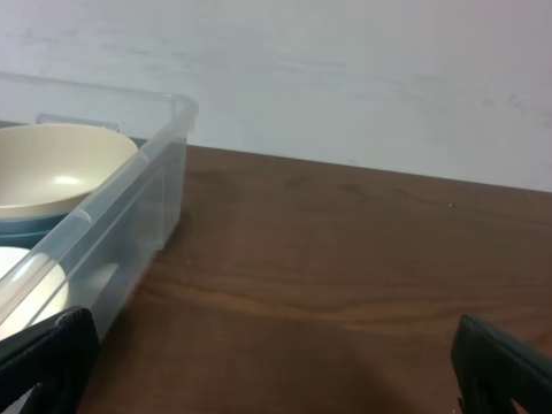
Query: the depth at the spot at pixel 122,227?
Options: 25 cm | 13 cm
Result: 25 cm
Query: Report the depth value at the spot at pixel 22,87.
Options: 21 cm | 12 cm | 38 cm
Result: 38 cm
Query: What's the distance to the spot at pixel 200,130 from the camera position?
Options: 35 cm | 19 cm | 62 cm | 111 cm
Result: 62 cm
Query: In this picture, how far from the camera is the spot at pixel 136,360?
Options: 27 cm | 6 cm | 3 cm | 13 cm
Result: 27 cm
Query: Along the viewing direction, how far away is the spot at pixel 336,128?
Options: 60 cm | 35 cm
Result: 60 cm
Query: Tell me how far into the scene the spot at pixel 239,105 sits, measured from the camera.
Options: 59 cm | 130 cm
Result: 59 cm
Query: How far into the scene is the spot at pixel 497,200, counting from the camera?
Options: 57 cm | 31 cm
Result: 57 cm
